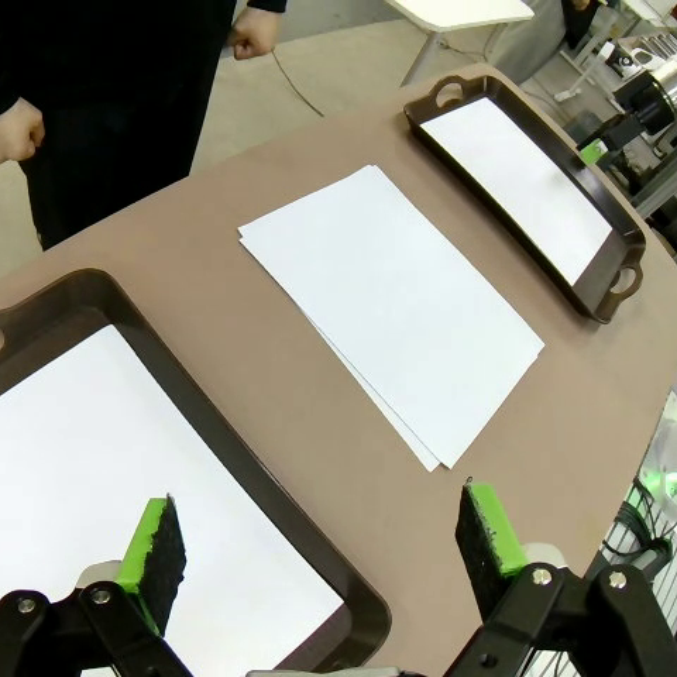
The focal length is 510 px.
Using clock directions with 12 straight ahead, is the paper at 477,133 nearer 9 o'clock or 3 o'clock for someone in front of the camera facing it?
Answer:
9 o'clock
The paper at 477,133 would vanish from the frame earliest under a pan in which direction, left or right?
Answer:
left
